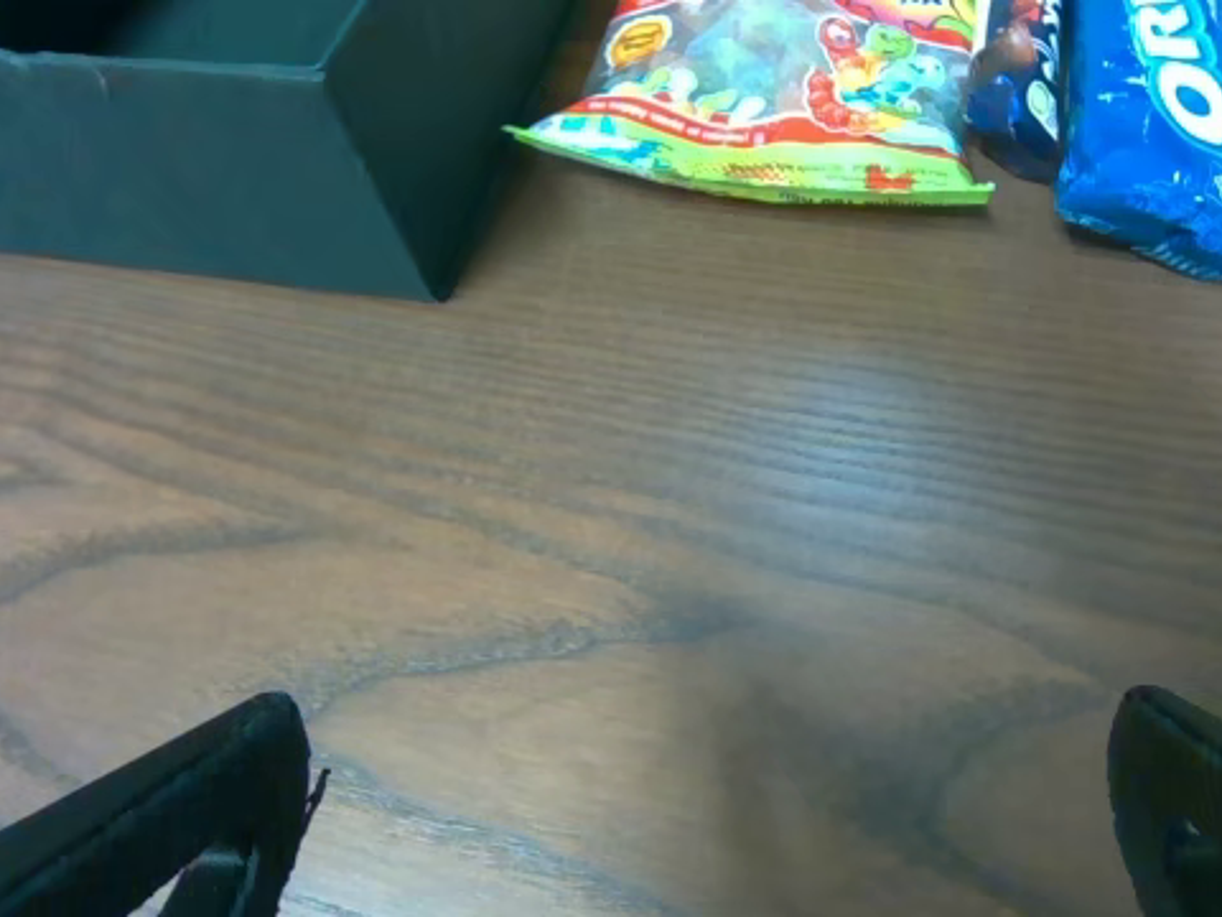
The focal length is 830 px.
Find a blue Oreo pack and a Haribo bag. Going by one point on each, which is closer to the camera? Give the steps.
Blue Oreo pack: pixel (1151, 187), depth ≈ 21.8 cm
Haribo bag: pixel (767, 100), depth ≈ 25.9 cm
Compare the depths: 21.8 < 25.9
Closer: blue Oreo pack
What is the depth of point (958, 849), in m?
0.17
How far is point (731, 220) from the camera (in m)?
0.26
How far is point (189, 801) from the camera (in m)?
0.07
